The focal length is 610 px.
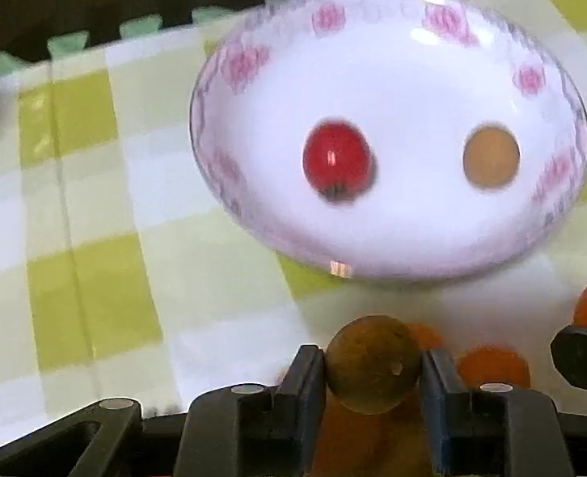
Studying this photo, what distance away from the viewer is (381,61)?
31.3 centimetres

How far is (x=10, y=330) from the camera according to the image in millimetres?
240

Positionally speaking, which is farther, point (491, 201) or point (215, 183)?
point (491, 201)

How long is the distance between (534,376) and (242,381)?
0.12 meters

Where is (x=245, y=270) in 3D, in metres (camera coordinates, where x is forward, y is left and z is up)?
(0.258, 0.021, -0.014)

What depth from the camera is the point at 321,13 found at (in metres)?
0.31

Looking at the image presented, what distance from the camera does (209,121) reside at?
26.6 centimetres

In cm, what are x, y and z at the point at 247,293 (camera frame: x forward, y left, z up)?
(25.2, 2.0, -2.3)

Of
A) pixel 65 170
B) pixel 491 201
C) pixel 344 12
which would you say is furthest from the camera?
pixel 344 12

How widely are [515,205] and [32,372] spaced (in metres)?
0.22

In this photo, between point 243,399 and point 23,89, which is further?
point 23,89

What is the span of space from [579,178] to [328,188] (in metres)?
0.11

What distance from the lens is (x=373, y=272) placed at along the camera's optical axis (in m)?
0.22

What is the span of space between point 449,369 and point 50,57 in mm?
326

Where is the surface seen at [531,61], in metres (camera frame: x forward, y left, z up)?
(0.284, -0.120, 0.092)

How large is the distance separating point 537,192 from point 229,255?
5.48 inches

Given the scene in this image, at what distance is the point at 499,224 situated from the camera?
25.3cm

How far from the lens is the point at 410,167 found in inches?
10.94

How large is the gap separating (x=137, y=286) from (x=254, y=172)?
72mm

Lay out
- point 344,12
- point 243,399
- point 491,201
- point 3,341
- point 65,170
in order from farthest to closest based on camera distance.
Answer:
point 344,12
point 65,170
point 491,201
point 3,341
point 243,399

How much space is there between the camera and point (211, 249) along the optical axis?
26.3 centimetres

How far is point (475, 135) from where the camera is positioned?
0.845ft

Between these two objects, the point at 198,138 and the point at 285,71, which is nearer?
the point at 198,138
